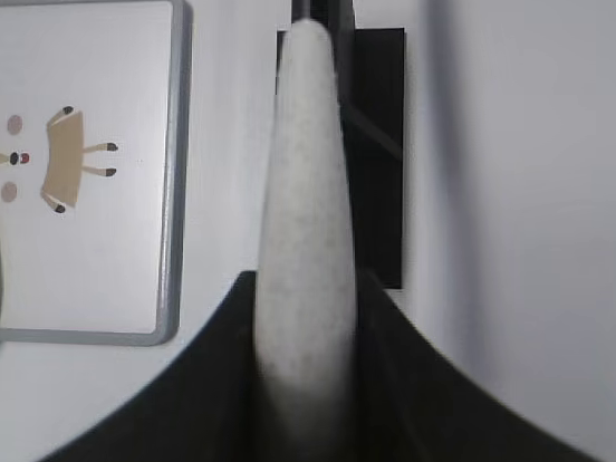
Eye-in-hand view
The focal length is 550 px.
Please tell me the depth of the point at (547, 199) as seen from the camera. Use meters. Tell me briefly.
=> Close to 0.312 m.
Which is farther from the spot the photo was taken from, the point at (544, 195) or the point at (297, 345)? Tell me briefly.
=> The point at (544, 195).
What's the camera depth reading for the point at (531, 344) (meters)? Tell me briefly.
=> 0.311 m.
